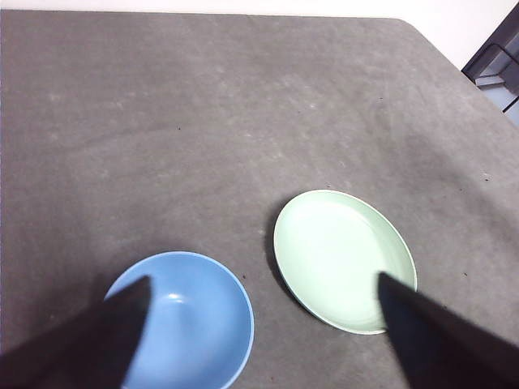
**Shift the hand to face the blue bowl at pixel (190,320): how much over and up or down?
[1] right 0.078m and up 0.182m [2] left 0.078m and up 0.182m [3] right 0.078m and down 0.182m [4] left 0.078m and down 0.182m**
4

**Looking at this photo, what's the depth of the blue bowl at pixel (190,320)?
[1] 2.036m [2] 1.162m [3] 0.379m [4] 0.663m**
3

